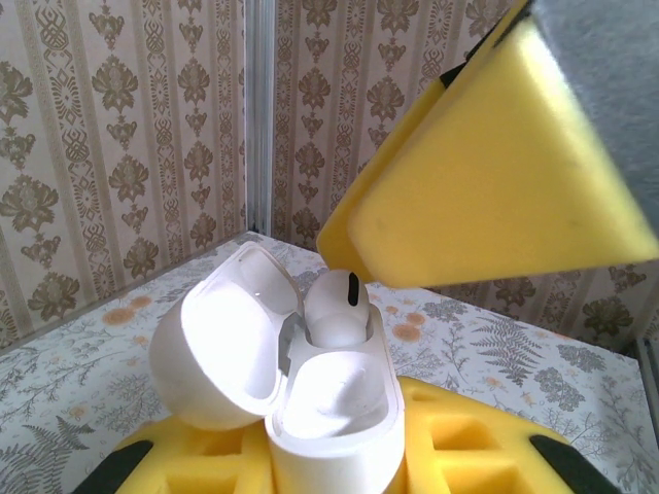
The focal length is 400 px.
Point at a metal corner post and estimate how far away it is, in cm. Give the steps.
Location: (257, 172)
Endpoints: (245, 117), (273, 117)
Apparent span = 273 - 245 = 28 px
Real span ~ 5.5 cm
Distance = focal length * real span / apparent span = 400 * 5.5 / 28 = 78.6 cm
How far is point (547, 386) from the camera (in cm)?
50.8
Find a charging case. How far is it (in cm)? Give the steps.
Location: (234, 359)
Endpoints: (187, 295), (403, 455)
Apparent span = sqrt((403 - 187)**2 + (455 - 295)**2) = 269 px
Real span ~ 3.8 cm
Distance = focal length * real span / apparent span = 400 * 3.8 / 269 = 5.7 cm
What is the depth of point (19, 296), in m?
0.515
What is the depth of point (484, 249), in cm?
5.8
